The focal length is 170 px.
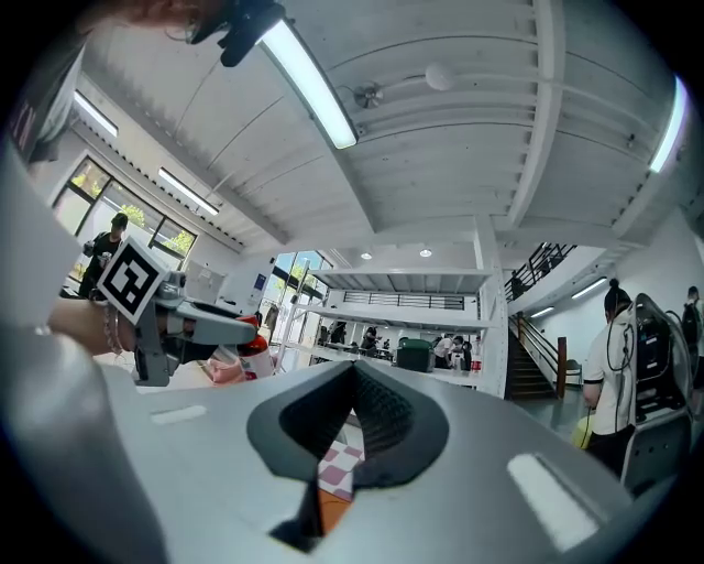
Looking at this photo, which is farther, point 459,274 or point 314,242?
point 314,242

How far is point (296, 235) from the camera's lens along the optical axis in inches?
122.60

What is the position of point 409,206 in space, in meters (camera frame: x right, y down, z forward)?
(0.710, -0.942, 1.955)

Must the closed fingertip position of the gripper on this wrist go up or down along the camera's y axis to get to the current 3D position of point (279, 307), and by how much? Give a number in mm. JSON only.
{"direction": "down", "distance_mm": 917}

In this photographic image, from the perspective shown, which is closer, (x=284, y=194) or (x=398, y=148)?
(x=398, y=148)

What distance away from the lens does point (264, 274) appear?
4.84 meters

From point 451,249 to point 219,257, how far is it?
754.4 cm

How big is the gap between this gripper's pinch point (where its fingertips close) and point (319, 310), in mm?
1625

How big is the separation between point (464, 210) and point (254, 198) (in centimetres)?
303.6

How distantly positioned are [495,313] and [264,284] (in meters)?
5.46

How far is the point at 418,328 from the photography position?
5.601ft

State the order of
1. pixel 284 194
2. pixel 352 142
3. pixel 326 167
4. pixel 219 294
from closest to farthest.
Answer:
pixel 352 142
pixel 326 167
pixel 284 194
pixel 219 294

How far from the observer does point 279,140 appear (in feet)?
4.39

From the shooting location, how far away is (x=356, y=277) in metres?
1.77

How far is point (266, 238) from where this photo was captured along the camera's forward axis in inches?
138.43

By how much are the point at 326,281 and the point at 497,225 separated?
230.6 centimetres

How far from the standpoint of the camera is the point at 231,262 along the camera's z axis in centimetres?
390.5

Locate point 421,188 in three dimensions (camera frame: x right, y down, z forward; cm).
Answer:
(76.7, -103.5, 166.3)

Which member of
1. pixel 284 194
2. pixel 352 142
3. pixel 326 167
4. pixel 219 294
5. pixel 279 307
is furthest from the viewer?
pixel 279 307

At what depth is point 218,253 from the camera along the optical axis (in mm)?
3586

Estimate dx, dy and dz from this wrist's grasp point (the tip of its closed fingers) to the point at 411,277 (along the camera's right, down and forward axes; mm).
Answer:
(553, -85, 1406)

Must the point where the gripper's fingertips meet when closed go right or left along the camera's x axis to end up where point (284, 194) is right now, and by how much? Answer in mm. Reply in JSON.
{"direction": "left", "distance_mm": 986}

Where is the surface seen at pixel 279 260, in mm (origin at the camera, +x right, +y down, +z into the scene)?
(-2590, -698, 5504)

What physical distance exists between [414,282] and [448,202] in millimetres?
1100

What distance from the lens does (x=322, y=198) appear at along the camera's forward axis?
2.12 meters

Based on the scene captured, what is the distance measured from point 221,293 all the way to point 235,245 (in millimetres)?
1378

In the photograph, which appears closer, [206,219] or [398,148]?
[398,148]
